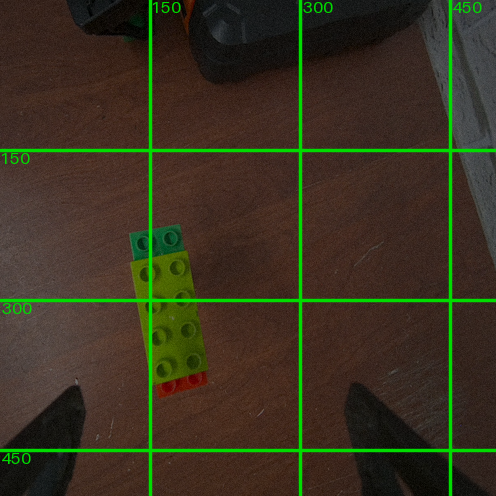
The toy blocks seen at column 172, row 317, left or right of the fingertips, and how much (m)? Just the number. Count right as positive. -0.025
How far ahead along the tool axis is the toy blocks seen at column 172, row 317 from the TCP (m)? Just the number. 0.056
